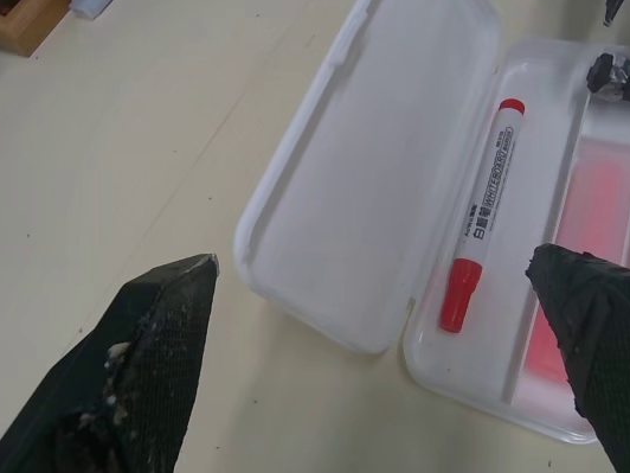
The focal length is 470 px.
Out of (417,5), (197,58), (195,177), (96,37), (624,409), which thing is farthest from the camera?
(96,37)

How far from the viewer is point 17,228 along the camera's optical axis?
328 millimetres

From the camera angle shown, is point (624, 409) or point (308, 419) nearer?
point (624, 409)

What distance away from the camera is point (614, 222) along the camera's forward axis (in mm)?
202

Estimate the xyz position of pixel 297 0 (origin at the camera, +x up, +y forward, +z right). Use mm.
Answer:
(176, 346, -13)

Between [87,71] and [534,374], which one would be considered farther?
[87,71]

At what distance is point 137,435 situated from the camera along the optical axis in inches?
2.57

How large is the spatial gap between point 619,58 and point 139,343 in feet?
0.820

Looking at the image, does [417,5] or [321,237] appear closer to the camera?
[321,237]

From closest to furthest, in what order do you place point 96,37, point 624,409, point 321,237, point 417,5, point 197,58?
point 624,409
point 321,237
point 417,5
point 197,58
point 96,37

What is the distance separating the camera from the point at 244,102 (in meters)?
0.316

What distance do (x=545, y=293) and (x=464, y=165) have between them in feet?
0.482

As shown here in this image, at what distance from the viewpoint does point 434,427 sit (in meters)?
0.196

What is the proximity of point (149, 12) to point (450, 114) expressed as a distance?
11.52 inches

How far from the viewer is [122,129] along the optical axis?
1.115 feet

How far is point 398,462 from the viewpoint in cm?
19.4

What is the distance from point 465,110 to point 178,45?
0.779 ft

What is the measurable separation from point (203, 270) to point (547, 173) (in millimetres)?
194

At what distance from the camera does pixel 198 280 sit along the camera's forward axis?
0.092 m

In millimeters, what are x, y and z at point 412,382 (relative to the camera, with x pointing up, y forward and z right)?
(-64, 205, 43)

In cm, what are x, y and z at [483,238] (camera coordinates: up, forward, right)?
(-0.1, 21.3, 7.8)

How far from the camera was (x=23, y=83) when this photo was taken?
0.403m

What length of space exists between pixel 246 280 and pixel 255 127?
0.555 feet
